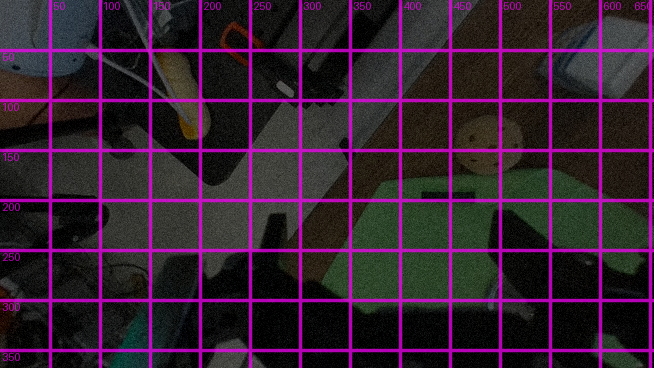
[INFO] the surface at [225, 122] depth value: 414 millimeters
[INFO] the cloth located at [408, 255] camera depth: 397 millimeters
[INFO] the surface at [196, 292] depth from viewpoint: 100 millimeters
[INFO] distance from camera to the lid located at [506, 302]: 379 millimeters
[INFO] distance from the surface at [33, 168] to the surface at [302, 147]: 1174 millimeters
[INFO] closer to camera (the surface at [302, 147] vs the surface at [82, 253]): the surface at [302, 147]
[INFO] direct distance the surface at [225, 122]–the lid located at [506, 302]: 350 millimeters
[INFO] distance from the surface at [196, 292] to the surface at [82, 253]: 1808 millimeters
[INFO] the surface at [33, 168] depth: 1531 millimeters
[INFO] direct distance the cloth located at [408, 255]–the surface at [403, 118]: 144 millimeters
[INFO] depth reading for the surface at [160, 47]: 405 millimeters
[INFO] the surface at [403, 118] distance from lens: 360 millimeters
